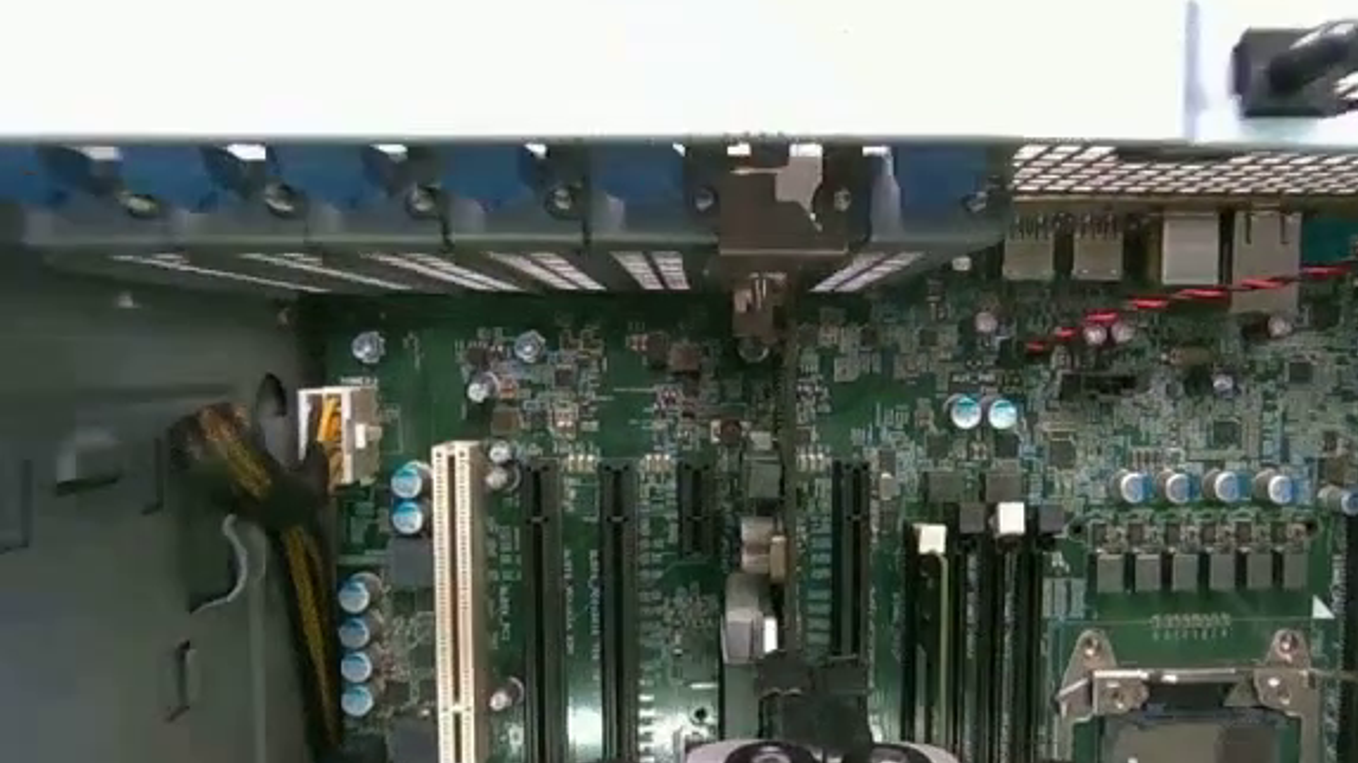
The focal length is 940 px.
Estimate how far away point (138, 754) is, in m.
0.174
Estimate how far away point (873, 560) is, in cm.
25.1
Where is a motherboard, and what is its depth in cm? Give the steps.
Pixel: (1029, 508)
Opposite edges: (341, 529), (1348, 548)
Span in the image = √((1348 - 341)² + (548 - 529)²) = 1007 px
Real span ≈ 27.5 cm
Distance = focal length × real span / span in the image = 940 × 27.5 / 1007 = 25.7 cm
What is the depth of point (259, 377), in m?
0.219
